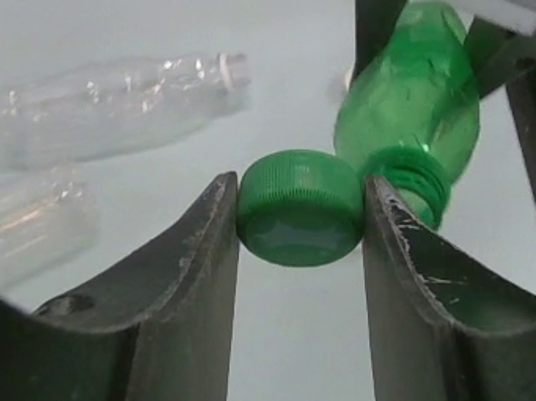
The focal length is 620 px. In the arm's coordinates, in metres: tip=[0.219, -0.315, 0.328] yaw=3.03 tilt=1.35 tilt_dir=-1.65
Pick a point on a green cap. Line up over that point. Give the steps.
Green cap: at (299, 195)
Where the gripper would land: (302, 190)
Offset right in the image ~ 0.002 m
Offset up in the image ~ -0.007 m
Image right, in the arm's axes = (cos(yaw), sin(yaw)) = (cos(3.03), sin(3.03)) = (-0.994, 0.111)
Image up, in the arm's axes = (-sin(yaw), cos(yaw)) = (-0.111, -0.994)
Move = offset right * image right + offset up * image up = 0.002 * (-0.994, 0.111) + (-0.007) * (-0.111, -0.994) = (-0.001, 0.007) m
Goal = tip + move = (0.219, -0.315) + (-0.001, 0.007) = (0.218, -0.308) m
Distance to move = sqrt((-0.001)**2 + 0.007**2) = 0.007 m
Lined up to begin with (within 0.02 m)? 0.007 < 0.02, so yes
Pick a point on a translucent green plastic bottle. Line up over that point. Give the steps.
Translucent green plastic bottle: at (407, 121)
Where the gripper would land: (302, 190)
Offset right in the image ~ 0.028 m
Offset up in the image ~ 0.044 m
Image right, in the arm's axes = (cos(yaw), sin(yaw)) = (cos(3.03), sin(3.03)) = (-0.994, 0.111)
Image up, in the arm's axes = (-sin(yaw), cos(yaw)) = (-0.111, -0.994)
Move = offset right * image right + offset up * image up = 0.028 * (-0.994, 0.111) + 0.044 * (-0.111, -0.994) = (-0.033, -0.041) m
Goal = tip + move = (0.219, -0.315) + (-0.033, -0.041) = (0.186, -0.356) m
Distance to move = sqrt((-0.033)**2 + (-0.041)**2) = 0.053 m
Lined up to begin with (within 0.02 m)? 0.053 >= 0.02, so no
